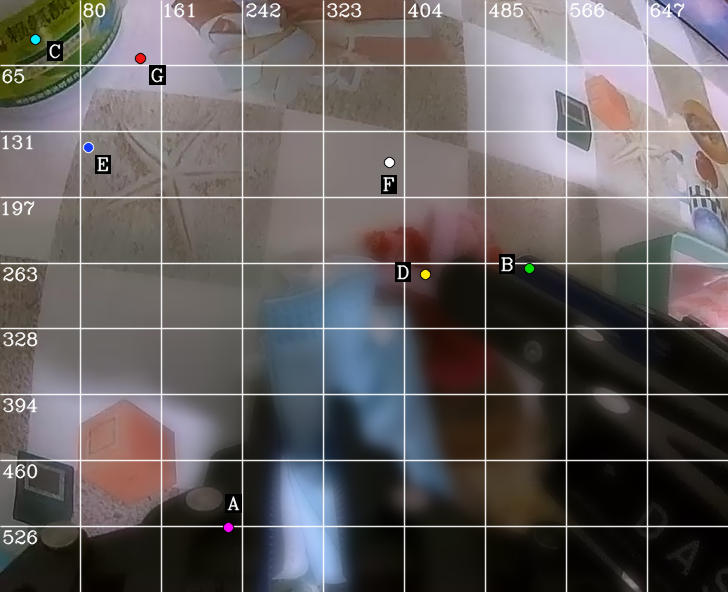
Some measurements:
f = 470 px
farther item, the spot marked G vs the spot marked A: spot marked G
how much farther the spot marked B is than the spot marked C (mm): 59
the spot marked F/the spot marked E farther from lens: spot marked F
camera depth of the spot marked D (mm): 136
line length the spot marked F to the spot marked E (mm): 99
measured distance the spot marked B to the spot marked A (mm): 113
